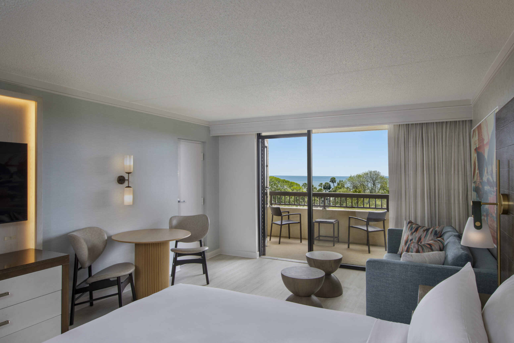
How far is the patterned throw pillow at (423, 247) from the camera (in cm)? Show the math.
Endpoints: (404, 246), (443, 244)
Real size ≈ 40.0 cm
Size in the image = √((443 − 404)² + (246 − 244)²) = 39 px
Focal length ≈ 310 px
Depth = focal length × real size ÷ size in the image = 310 × 40.0 ÷ 39 = 317.9 cm
